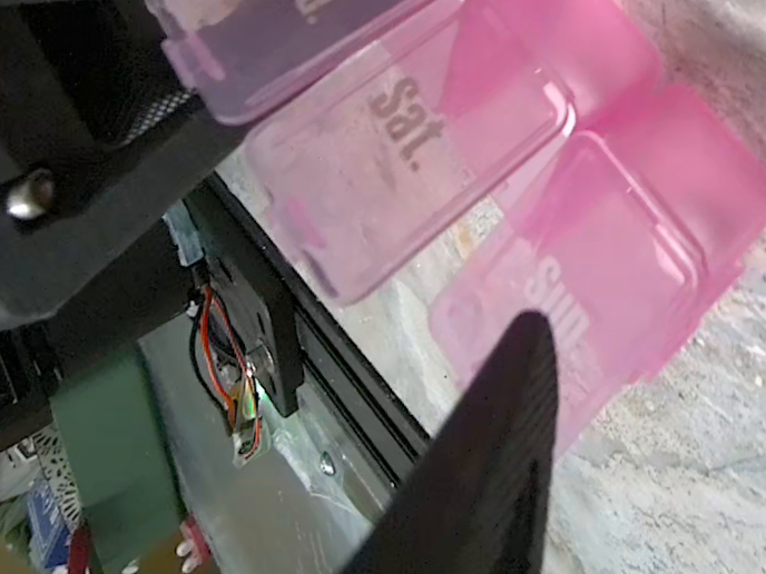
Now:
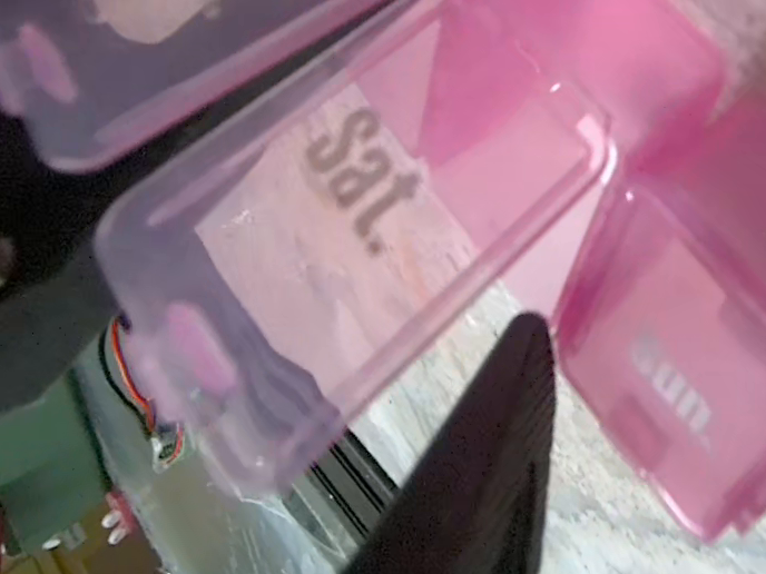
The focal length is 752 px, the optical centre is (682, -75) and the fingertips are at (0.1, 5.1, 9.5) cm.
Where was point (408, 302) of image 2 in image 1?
[432, 202]
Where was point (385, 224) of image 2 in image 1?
[421, 152]
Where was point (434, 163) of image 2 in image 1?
[452, 116]
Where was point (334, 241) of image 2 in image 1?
[388, 162]
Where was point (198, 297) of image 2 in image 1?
[303, 192]
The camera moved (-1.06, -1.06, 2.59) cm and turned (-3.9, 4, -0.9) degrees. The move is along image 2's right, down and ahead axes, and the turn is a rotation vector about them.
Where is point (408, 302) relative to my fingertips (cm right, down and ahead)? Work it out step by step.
In image 1: (432, 202)
Lens distortion: small
Without the rotation = (432, 202) rotated by (3.9, -4, 0.9) degrees = (375, 147)
Shift in y = 147 − 302 = -155 px
Pixels from centre = 147 − (-75) = 222 px
Depth = (focal length × move down − pixels from centre × move ahead) ÷ shift = (752 × (-1.06) − 222 × 2.59) ÷ (-155) = (-797.12 − 574.98) ÷ (-155) = -1372.1 ÷ (-155) = 8.9 cm
Right of the camera ≈ -3.2 cm
Down from the camera ≈ 4.1 cm
Offset = (right, down, depth) − fingertips = (-3.2, 4.1, 8.9) − (0.1, 5.1, 9.5) = (-3.3, -1.0, -0.6) cm
Between the fingers? maybe
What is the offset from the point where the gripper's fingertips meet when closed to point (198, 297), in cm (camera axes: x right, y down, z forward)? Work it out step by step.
In image 1: (303, 192)
Lens distortion: small
Without the rotation = (303, 192) rotated by (3.9, -4, 0.9) degrees = (240, 138)
Shift in y = 138 − 297 = -159 px
Pixels from centre = 138 − (-75) = 213 px
Depth = (focal length × move down − pixels from centre × move ahead) ÷ shift = (752 × (-1.06) − 213 × 2.59) ÷ (-159) = (-797.12 − 551.67) ÷ (-159) = -1348.79 ÷ (-159) = 8.5 cm
Right of the camera ≈ -5.5 cm
Down from the camera ≈ 3.9 cm
Offset = (right, down, depth) − fingertips = (-5.5, 3.9, 8.5) − (0.1, 5.1, 9.5) = (-5.6, -1.2, -1.0) cm
Between the fingers? no
